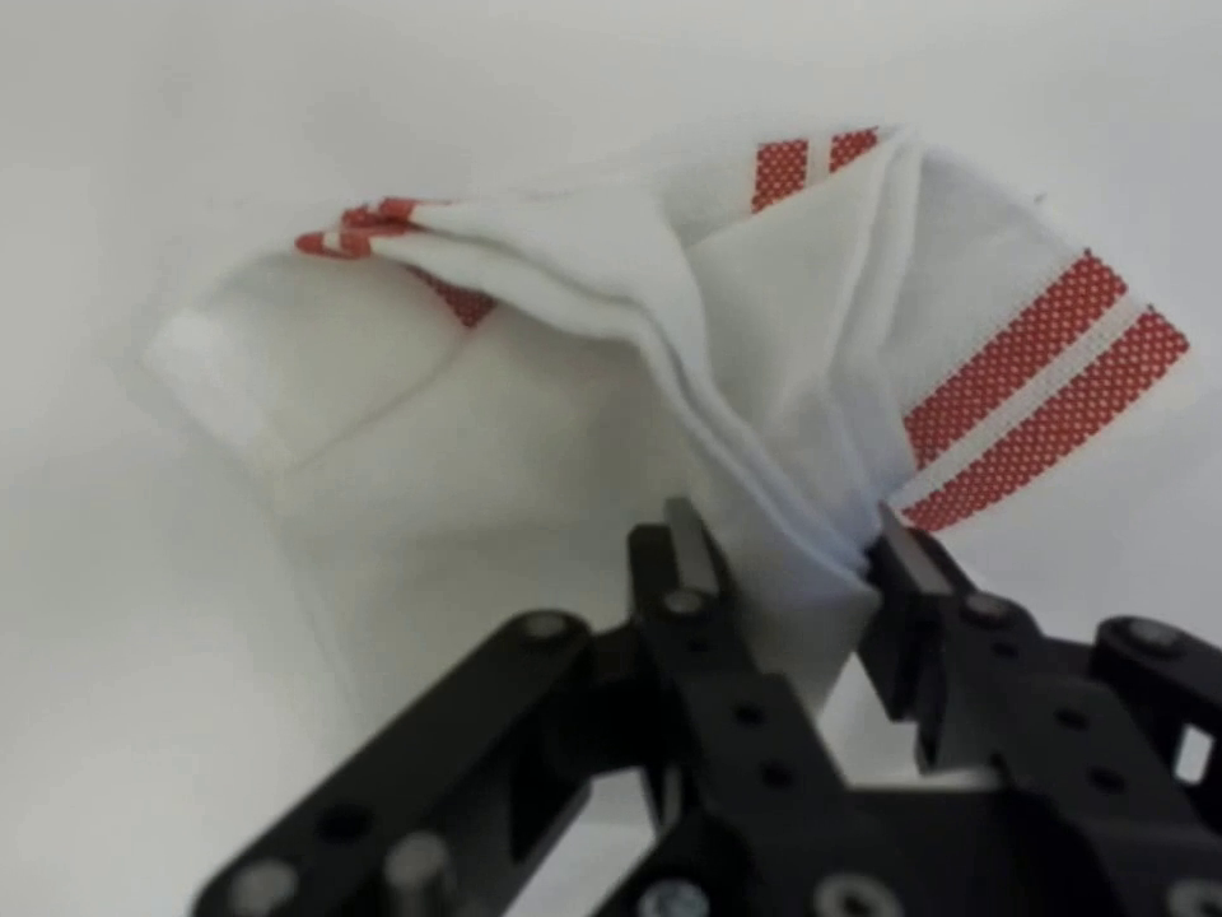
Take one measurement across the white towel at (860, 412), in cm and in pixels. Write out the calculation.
Physical span ~ 18.1 cm
Edges: (275, 501), (1185, 363)
Span in pixels = sqrt((1185 - 275)**2 + (501 - 363)**2) = 920 px
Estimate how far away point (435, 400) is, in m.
0.188
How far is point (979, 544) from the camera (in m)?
0.189
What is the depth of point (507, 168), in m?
0.194
